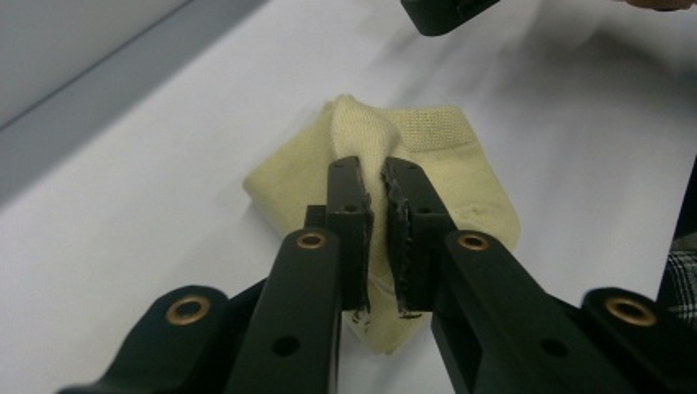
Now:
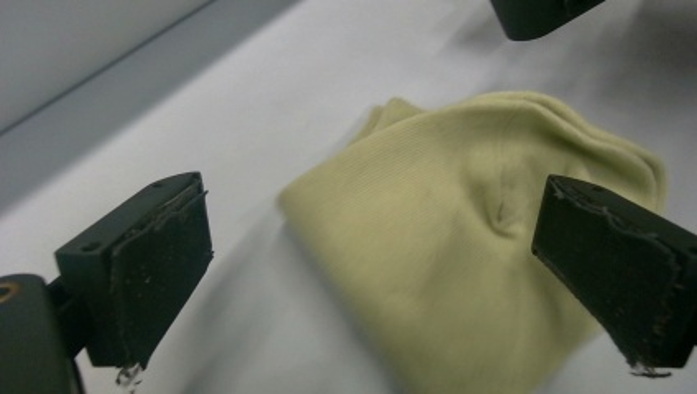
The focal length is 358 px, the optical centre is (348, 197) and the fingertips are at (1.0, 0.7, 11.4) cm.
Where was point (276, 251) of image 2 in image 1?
[246, 225]
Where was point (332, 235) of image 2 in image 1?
[283, 210]
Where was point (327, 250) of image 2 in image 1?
[281, 223]
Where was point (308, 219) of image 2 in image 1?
[264, 198]
